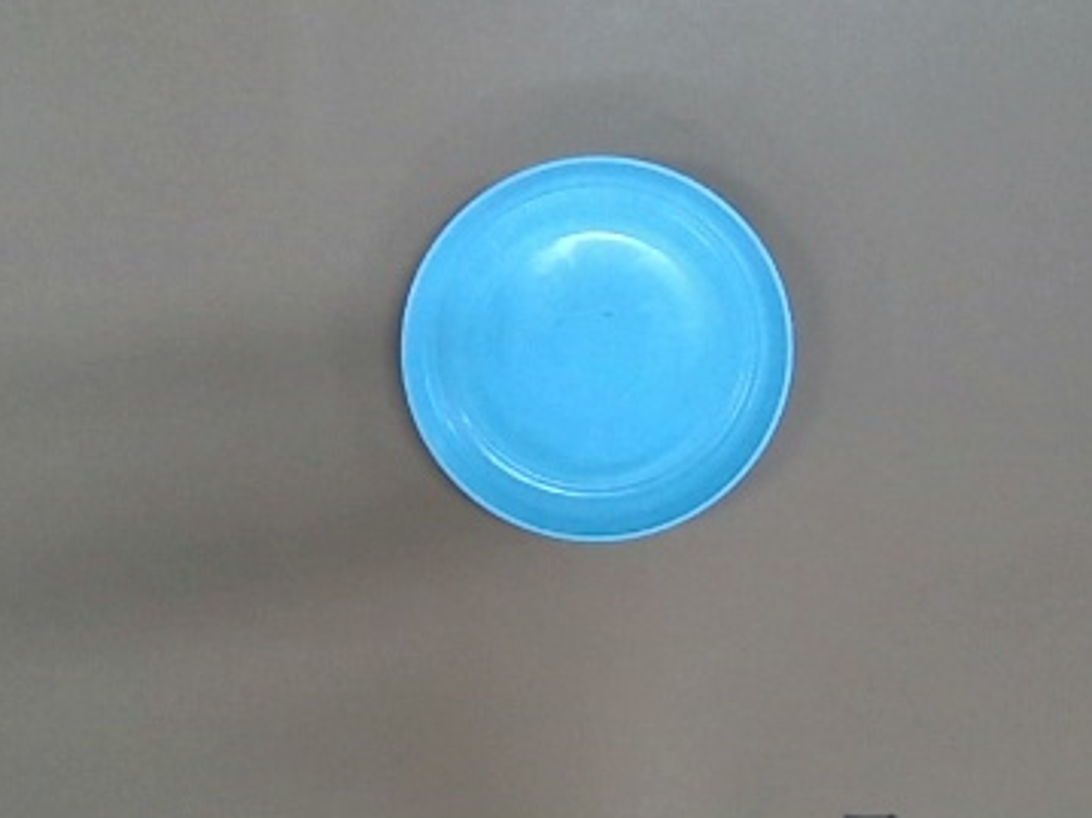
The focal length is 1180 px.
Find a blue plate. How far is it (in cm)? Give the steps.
Position in the image: (597, 314)
Edge pixels: (403, 349), (792, 349)
Apparent size = 792 - 403 = 389 px
Real size ~ 19.5 cm
Depth = focal length * real size / apparent size = 1180 * 19.5 / 389 = 59.2 cm
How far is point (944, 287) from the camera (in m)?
0.607
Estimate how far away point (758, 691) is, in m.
0.663
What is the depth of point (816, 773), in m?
0.676
